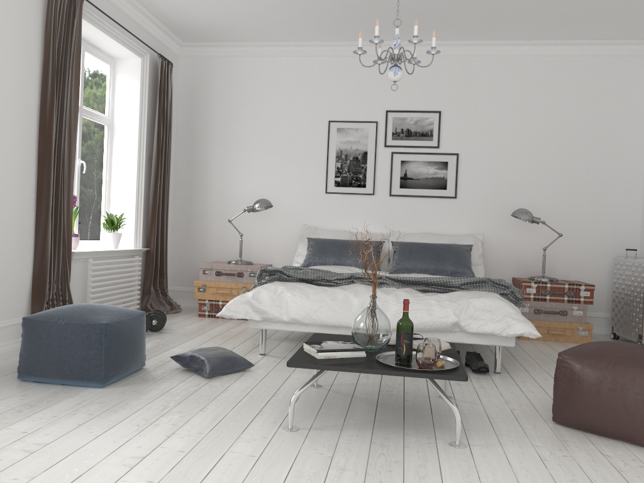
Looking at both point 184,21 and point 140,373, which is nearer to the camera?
point 140,373

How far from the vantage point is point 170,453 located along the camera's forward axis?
7.37 ft

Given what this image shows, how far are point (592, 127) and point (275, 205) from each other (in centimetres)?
349

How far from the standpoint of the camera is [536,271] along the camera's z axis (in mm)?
5915

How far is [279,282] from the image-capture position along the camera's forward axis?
4.25m

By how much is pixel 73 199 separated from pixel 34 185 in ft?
2.39

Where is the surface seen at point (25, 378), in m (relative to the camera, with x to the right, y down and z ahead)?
(-1.66, 0.77, 3.13)

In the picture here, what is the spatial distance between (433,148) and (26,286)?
413 centimetres

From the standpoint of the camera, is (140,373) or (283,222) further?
(283,222)

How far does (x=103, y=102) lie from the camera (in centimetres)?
560

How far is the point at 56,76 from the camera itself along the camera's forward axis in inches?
165

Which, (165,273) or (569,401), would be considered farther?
(165,273)

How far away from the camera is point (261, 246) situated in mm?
6353

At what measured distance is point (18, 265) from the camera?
13.0ft

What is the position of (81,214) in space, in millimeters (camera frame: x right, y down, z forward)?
(-2291, -255, 5310)

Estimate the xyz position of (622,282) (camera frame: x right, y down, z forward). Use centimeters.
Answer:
(290, 39, 538)

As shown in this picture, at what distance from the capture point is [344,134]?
6199 mm

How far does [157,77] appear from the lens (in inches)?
235

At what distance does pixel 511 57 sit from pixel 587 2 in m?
1.13

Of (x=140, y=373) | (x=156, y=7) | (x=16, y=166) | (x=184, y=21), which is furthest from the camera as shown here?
(x=184, y=21)

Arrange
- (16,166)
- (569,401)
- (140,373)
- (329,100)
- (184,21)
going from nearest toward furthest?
1. (569,401)
2. (140,373)
3. (16,166)
4. (184,21)
5. (329,100)

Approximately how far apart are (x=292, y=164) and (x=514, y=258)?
2629 mm

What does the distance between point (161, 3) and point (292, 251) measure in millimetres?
2838
